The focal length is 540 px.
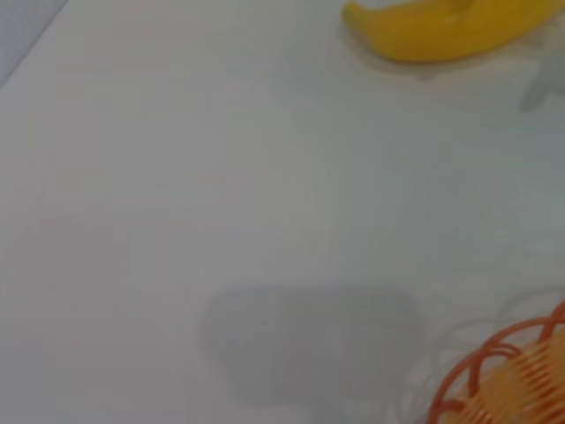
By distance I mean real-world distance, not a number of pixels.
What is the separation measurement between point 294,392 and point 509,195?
156 millimetres

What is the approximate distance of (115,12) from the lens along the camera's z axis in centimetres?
45.9

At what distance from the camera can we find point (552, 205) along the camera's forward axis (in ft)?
0.935

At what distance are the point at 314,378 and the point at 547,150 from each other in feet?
0.602

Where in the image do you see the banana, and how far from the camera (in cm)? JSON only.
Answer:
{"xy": [441, 30], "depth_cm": 34.5}

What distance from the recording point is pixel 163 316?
286mm

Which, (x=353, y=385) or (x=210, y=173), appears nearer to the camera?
(x=353, y=385)

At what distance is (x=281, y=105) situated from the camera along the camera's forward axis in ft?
1.191

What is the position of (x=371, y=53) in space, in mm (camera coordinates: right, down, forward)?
(66, -112, 377)

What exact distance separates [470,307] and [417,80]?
0.533 feet

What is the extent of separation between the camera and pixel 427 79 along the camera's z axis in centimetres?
35.3

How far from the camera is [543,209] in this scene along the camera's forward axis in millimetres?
284

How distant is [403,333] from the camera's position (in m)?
0.259

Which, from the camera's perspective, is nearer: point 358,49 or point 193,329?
point 193,329

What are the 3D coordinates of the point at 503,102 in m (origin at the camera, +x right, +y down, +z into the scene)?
(0.138, -0.068, 0.331)

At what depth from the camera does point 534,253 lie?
0.889ft

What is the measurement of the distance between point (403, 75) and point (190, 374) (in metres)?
0.233

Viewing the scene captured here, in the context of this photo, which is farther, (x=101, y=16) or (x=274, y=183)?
(x=101, y=16)
